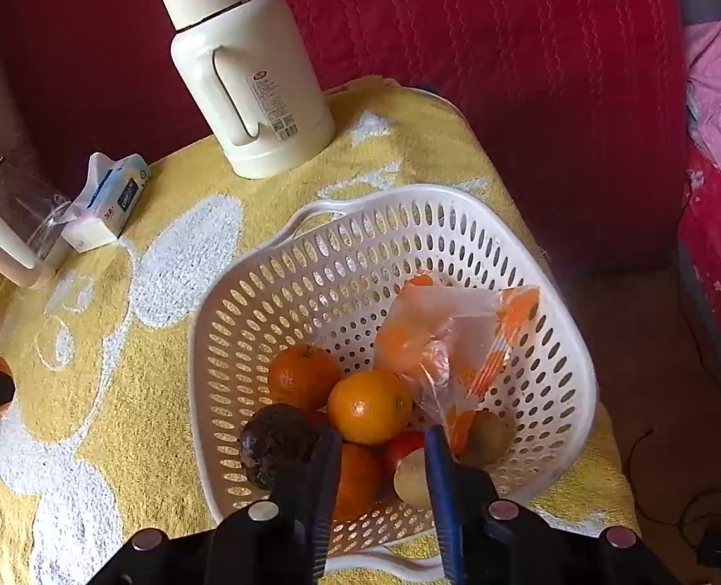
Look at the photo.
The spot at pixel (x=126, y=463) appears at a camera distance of 23.5 centimeters.
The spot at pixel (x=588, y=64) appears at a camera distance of 65.0 centimeters.
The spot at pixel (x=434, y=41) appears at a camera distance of 69.2 centimeters.
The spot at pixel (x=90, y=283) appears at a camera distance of 37.9 centimeters.
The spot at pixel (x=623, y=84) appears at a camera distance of 65.4 centimeters.
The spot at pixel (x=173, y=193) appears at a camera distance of 44.0 centimeters.
